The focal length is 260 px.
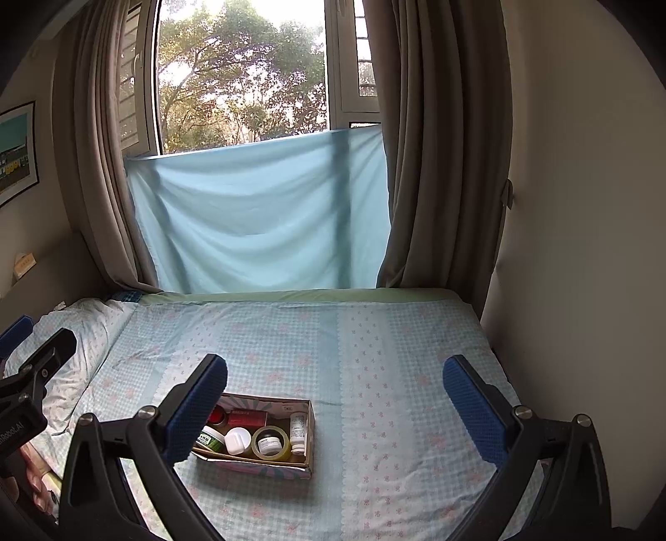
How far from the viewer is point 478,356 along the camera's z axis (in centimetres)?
72.2

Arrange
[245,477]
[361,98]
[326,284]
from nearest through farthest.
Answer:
[245,477], [361,98], [326,284]

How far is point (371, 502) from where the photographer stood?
41.2cm

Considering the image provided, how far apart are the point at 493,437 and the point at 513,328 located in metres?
0.987

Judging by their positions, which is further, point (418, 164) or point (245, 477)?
point (418, 164)

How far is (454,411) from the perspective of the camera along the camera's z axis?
1.898 feet

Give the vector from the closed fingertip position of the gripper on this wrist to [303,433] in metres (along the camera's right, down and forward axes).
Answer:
(-0.071, 0.317, 0.402)

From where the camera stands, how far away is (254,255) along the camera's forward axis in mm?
1210

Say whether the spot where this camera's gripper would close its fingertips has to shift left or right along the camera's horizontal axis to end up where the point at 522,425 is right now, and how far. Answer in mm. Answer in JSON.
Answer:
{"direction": "right", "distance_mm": 63}

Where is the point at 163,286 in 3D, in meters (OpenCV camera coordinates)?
(-1.053, 0.007, 1.339)

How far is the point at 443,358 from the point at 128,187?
1539 millimetres

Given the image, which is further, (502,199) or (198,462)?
(502,199)

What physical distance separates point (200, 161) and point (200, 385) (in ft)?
3.842

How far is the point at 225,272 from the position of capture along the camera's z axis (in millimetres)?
1267

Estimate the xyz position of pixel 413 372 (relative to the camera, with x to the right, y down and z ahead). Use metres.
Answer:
(0.242, 0.261, 0.708)

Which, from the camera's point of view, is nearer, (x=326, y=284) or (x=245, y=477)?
(x=245, y=477)

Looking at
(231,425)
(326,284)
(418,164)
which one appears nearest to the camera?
(231,425)

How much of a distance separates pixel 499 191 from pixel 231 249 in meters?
1.204

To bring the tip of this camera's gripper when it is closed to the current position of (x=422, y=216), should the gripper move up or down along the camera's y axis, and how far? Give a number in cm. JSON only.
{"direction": "up", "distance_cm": 28.0}

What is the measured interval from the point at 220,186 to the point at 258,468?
42.50 inches

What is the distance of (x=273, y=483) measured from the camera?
456 millimetres

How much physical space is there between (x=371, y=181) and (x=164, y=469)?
43.51 inches

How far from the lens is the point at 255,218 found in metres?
1.102

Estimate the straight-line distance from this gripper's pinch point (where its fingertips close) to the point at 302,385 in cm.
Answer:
62.7

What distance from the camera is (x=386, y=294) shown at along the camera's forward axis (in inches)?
39.99

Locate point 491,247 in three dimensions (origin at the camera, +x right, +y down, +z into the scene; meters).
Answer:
(0.633, -0.150, 0.869)

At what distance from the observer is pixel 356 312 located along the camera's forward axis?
93.4 cm
